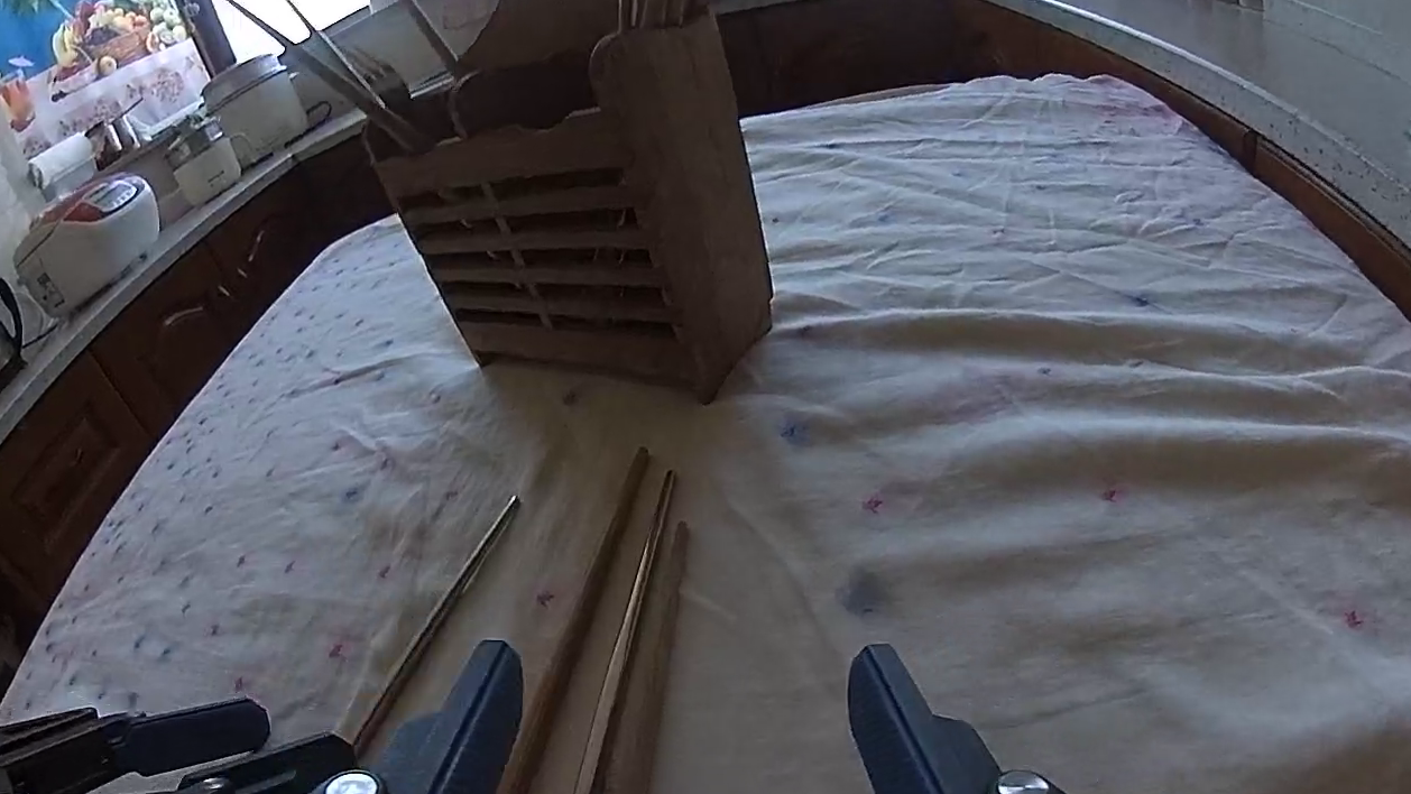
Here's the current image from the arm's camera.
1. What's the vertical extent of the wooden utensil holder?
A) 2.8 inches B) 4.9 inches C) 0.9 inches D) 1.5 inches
B
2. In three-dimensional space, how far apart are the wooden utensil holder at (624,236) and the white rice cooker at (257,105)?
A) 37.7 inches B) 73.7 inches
B
